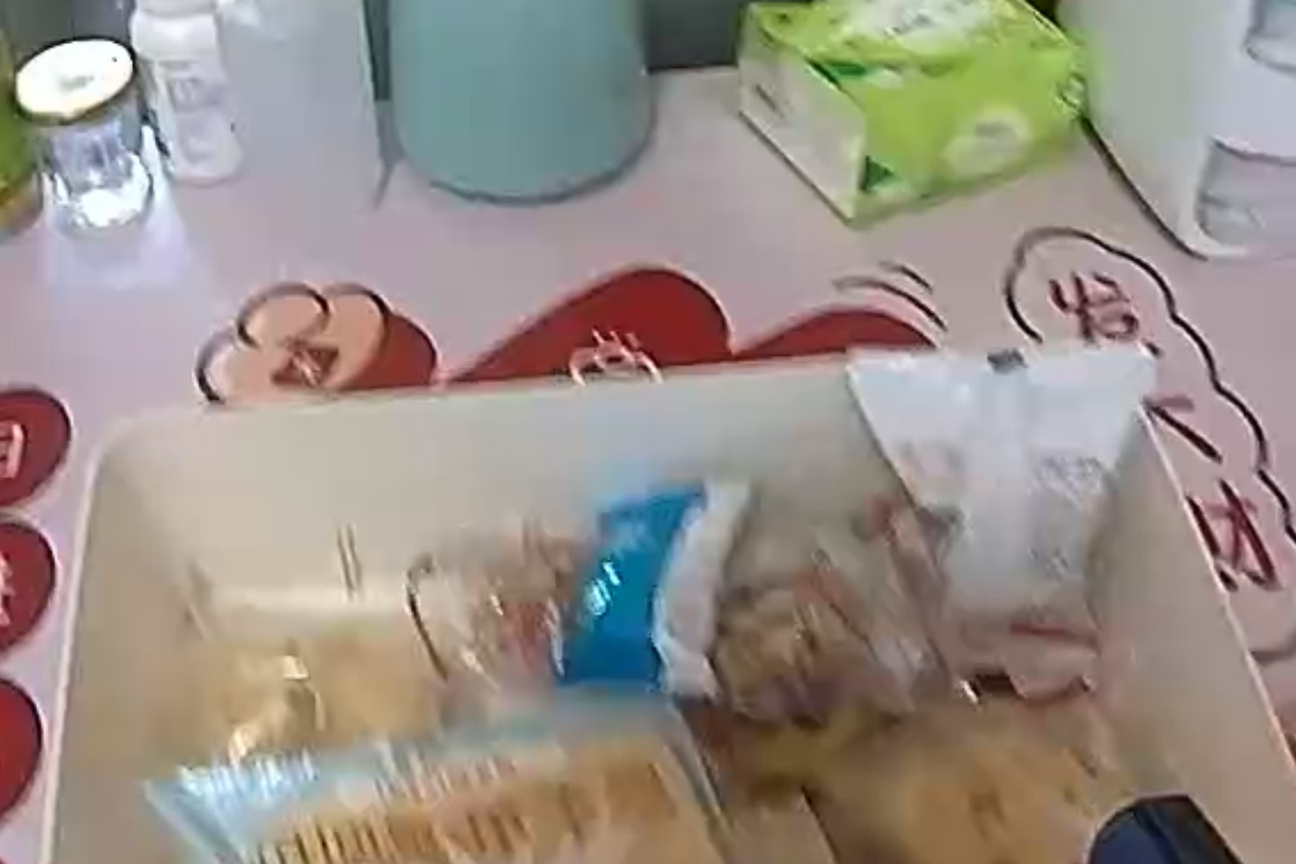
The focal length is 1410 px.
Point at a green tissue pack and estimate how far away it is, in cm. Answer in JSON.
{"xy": [915, 83], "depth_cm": 55.5}
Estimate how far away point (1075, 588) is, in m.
0.385
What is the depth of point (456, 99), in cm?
57.0
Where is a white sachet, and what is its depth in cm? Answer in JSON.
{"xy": [1018, 449], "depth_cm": 38.4}
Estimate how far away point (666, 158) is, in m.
0.620
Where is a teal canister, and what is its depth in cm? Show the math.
Pixel: (515, 37)
Endpoints: (386, 31), (638, 3)
Size in the image = √((638 - 386)² + (31 - 3)²) = 254 px
True size ≈ 10.4 cm
Depth = focal length · true size / size in the image = 1410 · 10.4 / 254 = 57.7 cm
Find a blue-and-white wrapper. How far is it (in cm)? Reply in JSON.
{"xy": [641, 574], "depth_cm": 40.0}
